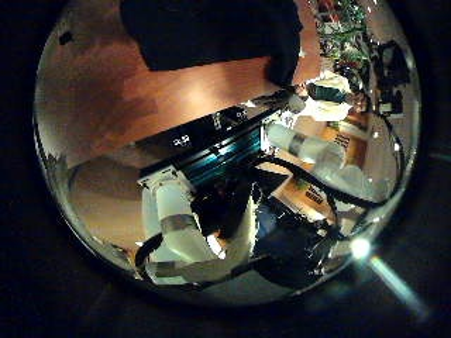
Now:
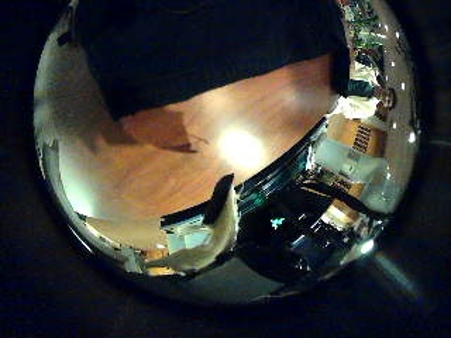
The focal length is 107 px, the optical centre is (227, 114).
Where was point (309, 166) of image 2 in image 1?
[265, 146]
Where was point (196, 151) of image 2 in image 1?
[174, 91]
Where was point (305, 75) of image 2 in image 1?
[233, 68]
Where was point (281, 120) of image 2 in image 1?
[215, 87]
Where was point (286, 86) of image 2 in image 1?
[218, 72]
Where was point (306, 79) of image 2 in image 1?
[235, 70]
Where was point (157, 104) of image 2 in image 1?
[164, 70]
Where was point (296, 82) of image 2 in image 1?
[226, 71]
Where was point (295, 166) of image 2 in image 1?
[248, 142]
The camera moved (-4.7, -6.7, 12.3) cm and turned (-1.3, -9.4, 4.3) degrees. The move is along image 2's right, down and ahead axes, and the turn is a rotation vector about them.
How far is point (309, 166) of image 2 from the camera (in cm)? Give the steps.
Match in image 1: (265, 146)
Lens distortion: too large to triangulate
Estimated depth ≈ 29.3 cm
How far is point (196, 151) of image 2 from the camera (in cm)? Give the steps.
Match in image 1: (174, 91)
Lens distortion: small
With the camera's turn undone = (174, 91) rotated by (1.3, 9.4, -4.3) degrees = (193, 93)
Parallax in y = 93 - 151 = -58 px
Pixels from centre = 93 - 114 = -21 px
Depth = (focal length · move down - pixels from centre · move ahead) / parallax = (107 · (-6.7) - (-21) · 12.3) / (-58) = (-716.9 - (-258.3)) / (-58) = -458.6 / (-58) = 7.9 cm
